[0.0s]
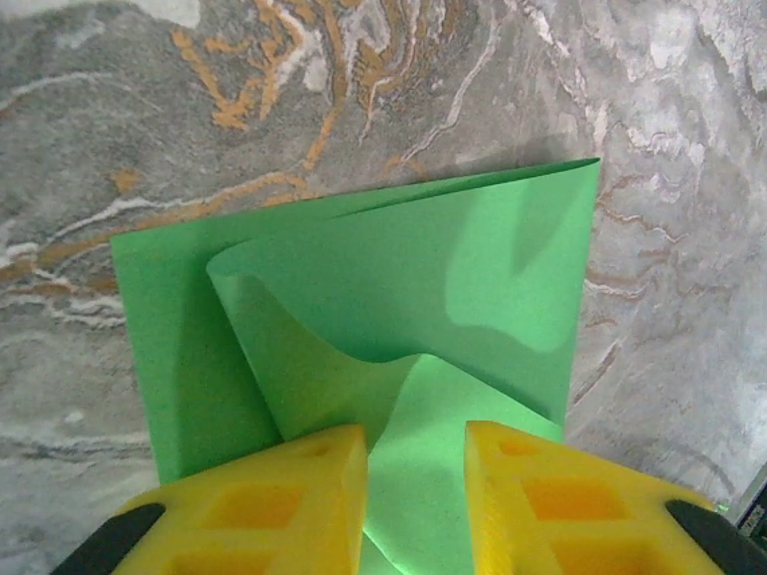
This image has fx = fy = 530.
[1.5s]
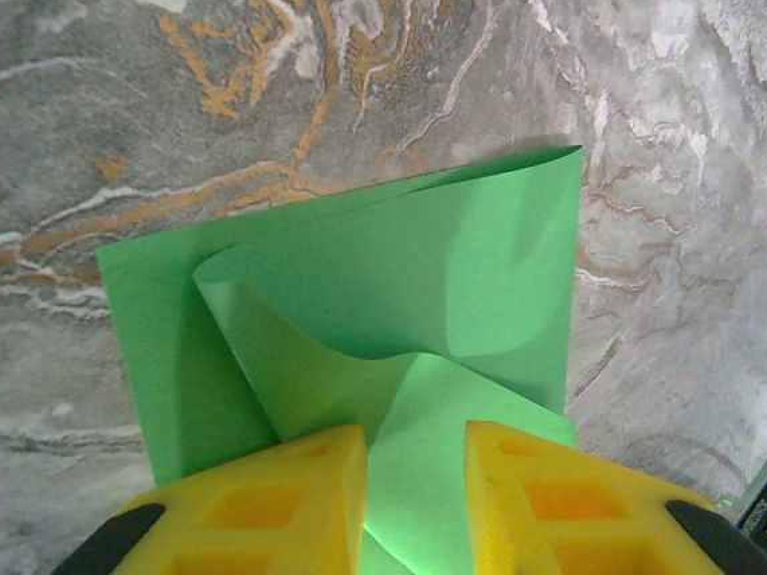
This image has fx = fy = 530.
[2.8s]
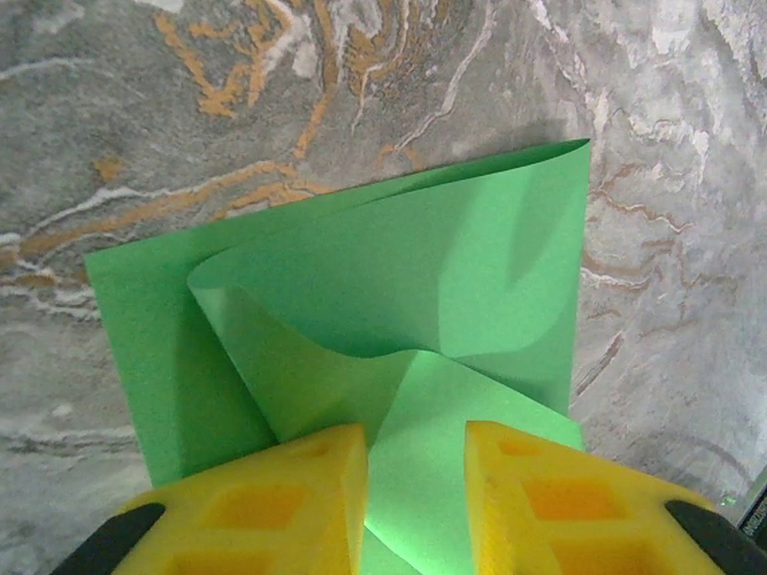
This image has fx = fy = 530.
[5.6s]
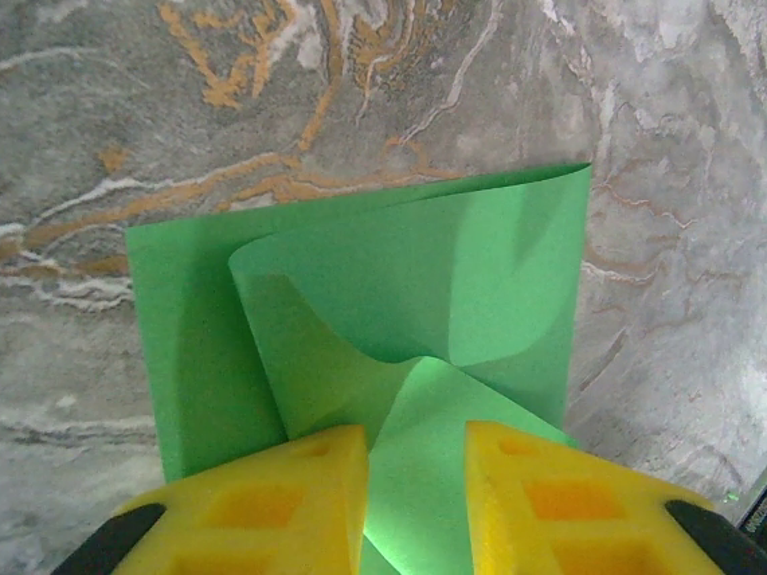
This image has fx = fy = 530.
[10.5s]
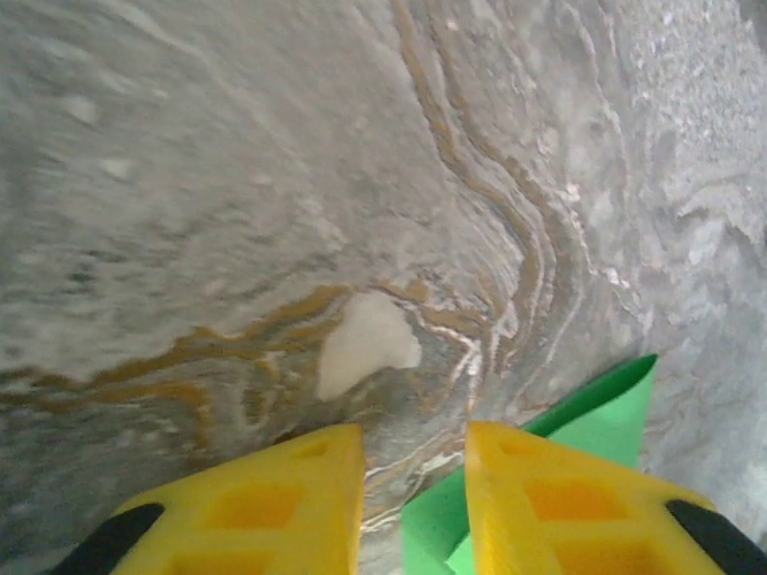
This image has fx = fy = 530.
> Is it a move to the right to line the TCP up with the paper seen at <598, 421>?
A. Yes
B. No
A.
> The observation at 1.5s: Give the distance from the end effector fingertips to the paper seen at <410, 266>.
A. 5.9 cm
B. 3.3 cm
B.
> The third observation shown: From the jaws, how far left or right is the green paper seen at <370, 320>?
0.7 cm to the left
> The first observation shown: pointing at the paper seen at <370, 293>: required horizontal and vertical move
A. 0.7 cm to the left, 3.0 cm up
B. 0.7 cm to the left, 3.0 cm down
A.
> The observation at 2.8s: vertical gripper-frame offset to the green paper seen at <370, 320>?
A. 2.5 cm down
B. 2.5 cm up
B.
